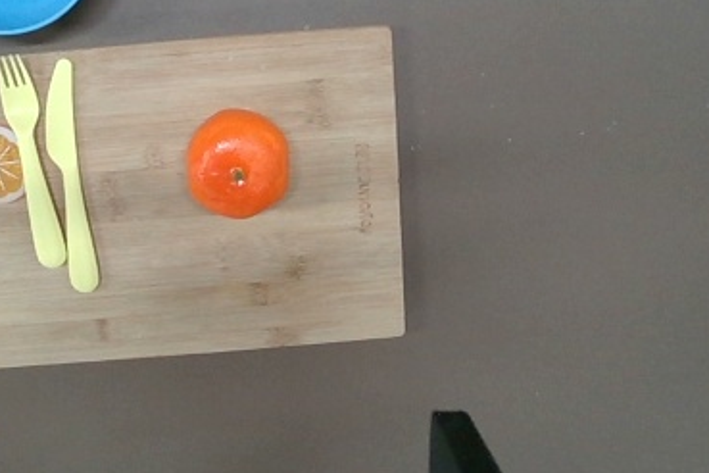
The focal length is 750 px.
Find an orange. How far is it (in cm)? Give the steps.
Pixel: (239, 162)
Edges: (238, 108), (238, 218)
Size in pixels = 218 − 108 = 110 px
Real size ≈ 7.4 cm
Depth = focal length × real size ÷ size in pixels = 750 × 7.4 ÷ 110 = 50.5 cm
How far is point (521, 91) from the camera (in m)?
0.554
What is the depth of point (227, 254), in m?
0.559
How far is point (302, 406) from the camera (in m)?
0.595
